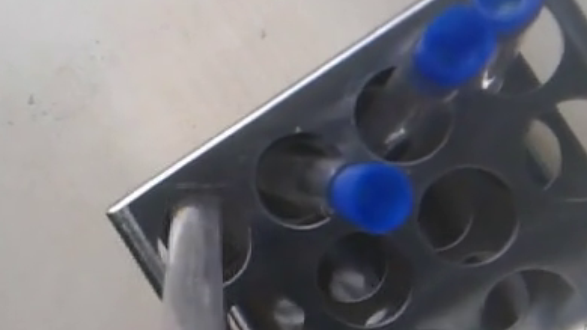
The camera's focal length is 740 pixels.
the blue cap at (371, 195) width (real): 15 mm
